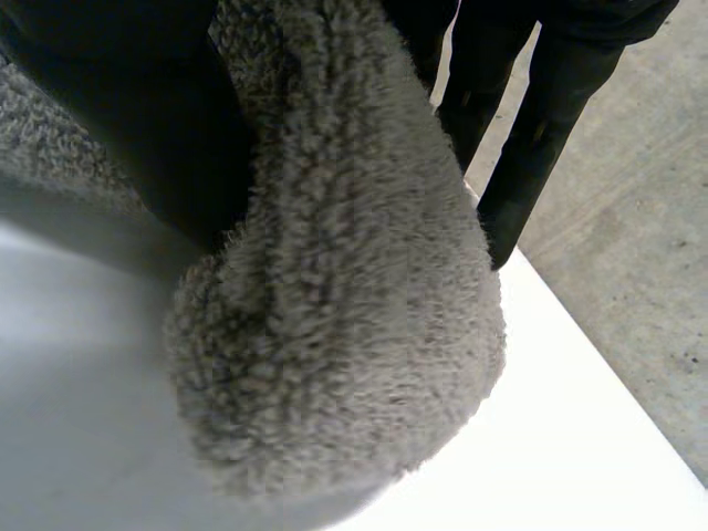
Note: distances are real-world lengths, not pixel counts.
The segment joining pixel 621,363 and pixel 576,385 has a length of 22.4 cm.
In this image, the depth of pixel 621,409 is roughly 42.7 cm.
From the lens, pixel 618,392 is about 47.3 cm away.
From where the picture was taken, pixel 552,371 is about 33.8 cm away.
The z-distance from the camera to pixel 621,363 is 53.5 cm.
